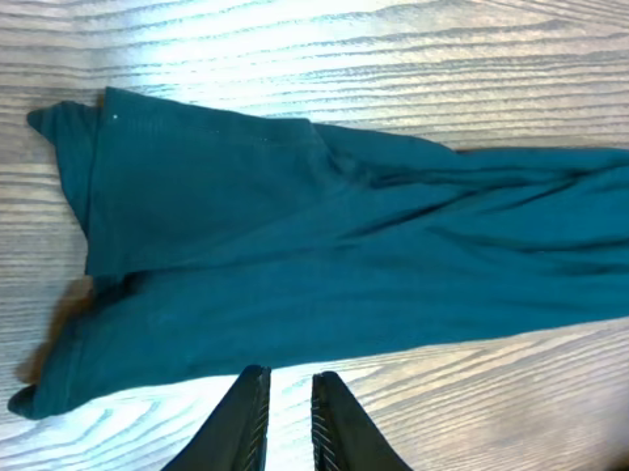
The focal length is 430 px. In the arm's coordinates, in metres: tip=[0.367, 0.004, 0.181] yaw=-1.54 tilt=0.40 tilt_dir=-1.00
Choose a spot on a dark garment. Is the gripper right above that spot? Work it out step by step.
Dark garment: pixel (302, 242)
Spot straight below the gripper: (192, 223)
Offset right in the picture: about 0.070 m
Offset up in the picture: about -0.018 m
Picture right, in the arm's axes = (cos(yaw), sin(yaw)) = (cos(-1.54), sin(-1.54)) = (0.031, -1.000)
Picture up, in the arm's axes = (-sin(yaw), cos(yaw)) = (1.000, 0.031)
Move = offset right * picture right + offset up * picture up = 0.070 * (0.031, -1.000) + (-0.018) * (1.000, 0.031) = (-0.016, -0.071) m
New position = tip + move = (0.367, 0.004) + (-0.016, -0.071) = (0.351, -0.067) m
Length of the move = sqrt((-0.016)^2 + (-0.071)^2) = 0.073 m
Lined up (within 0.02 m)? 0.073 >= 0.02, so no
